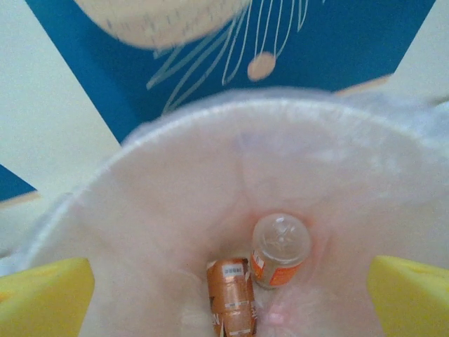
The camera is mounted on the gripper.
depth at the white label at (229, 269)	0.349 m
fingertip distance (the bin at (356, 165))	0.127 m
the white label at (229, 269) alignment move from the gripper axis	0.003 m to the right, 0.195 m down
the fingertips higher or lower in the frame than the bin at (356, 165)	lower
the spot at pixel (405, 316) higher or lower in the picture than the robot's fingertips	lower
